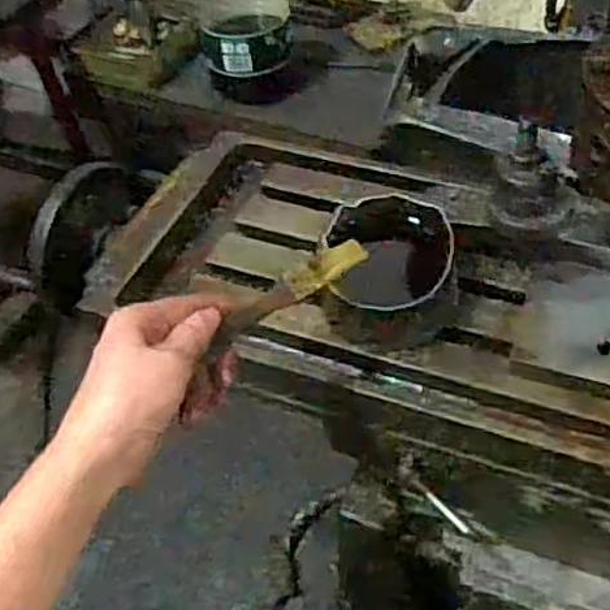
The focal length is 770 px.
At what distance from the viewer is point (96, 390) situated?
1.373ft

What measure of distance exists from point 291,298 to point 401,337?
11.0cm

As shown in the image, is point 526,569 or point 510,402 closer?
point 510,402

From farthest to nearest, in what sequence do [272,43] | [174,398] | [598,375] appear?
[272,43] > [598,375] > [174,398]

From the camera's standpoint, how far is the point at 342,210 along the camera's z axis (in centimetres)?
60.2

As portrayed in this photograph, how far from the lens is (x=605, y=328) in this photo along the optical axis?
1.781ft

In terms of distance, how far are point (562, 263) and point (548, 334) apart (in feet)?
0.24

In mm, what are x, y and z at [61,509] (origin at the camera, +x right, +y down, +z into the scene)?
(-113, 95, 394)

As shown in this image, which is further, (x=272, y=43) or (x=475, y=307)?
(x=272, y=43)

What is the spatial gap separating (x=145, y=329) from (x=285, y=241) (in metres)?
0.26

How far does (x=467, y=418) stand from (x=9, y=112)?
5.371ft

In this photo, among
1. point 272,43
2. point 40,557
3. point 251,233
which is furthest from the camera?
point 272,43

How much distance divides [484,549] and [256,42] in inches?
42.25

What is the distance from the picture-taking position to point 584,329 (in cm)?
54.3

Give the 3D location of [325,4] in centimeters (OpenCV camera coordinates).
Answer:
(4.4, -66.0, 164.3)

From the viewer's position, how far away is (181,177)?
75.1cm

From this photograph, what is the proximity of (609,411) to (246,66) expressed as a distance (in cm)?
110.5

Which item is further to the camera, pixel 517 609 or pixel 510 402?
pixel 517 609

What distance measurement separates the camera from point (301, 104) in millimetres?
1495

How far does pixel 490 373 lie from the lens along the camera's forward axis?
557 millimetres

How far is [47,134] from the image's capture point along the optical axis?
1.97 meters

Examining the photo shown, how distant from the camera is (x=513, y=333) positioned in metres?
0.55

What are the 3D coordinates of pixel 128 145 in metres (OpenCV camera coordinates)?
(-0.404, -0.370, 1.800)
